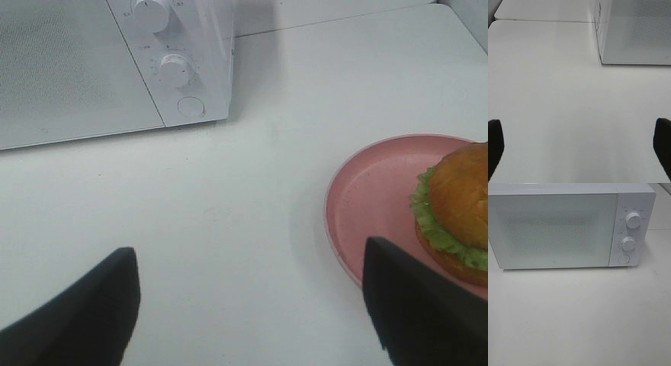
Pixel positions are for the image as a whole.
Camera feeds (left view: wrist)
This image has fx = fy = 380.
**sideways move needed to align with the burger near (x=458, y=212), in cm?**
right 16.9

**The burger near (x=458, y=212) — how far ahead of the fingertips along the approach axis, in cm?**
16.2

